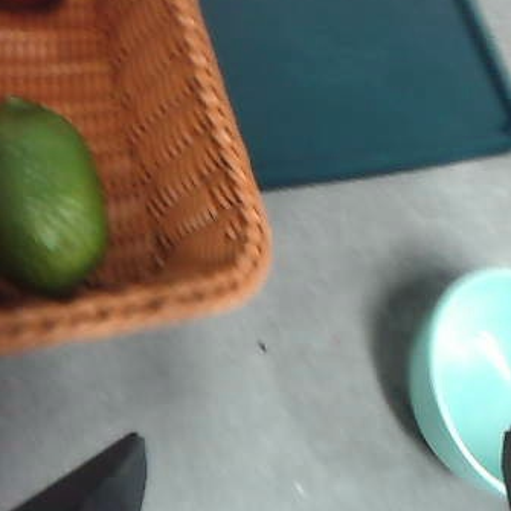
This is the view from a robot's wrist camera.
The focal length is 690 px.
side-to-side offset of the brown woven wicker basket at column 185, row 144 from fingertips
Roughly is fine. left 7 cm
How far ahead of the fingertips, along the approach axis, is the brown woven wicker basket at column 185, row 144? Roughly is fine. 23 cm
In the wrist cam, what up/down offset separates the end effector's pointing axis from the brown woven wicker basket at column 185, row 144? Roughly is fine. up 2 cm
